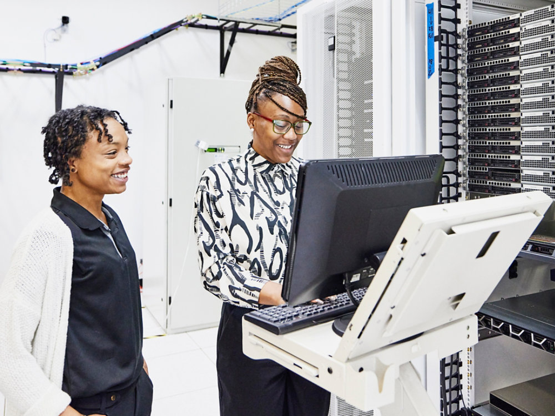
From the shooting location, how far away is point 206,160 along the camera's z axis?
3688 millimetres

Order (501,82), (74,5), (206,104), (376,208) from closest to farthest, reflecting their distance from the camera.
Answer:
(376,208) → (501,82) → (206,104) → (74,5)

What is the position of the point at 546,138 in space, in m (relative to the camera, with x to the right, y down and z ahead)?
(0.84, -0.22, 1.59)

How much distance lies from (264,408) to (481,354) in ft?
3.41

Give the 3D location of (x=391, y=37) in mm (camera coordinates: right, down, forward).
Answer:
(410, -613, 1838)

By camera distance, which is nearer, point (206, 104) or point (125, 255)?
point (125, 255)

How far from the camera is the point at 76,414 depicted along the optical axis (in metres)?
1.07

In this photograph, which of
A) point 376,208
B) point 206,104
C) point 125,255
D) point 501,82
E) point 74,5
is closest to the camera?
point 376,208

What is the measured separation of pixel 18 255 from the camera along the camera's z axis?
105 centimetres

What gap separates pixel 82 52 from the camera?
4.41m

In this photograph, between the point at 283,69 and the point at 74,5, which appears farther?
the point at 74,5

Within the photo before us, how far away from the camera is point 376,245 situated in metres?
1.05

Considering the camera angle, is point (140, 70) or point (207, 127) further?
point (140, 70)

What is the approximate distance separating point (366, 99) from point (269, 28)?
344 centimetres

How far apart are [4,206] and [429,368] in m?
3.71

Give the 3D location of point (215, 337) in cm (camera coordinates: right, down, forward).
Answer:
(-45, 93, 367)

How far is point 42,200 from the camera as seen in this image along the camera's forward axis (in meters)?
4.37

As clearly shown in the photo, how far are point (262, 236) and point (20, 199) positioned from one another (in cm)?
361

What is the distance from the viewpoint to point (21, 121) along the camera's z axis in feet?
13.9

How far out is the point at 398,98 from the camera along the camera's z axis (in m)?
1.83

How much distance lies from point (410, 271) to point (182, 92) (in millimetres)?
3058

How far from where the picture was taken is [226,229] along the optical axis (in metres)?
1.37

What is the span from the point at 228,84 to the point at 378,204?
286 centimetres
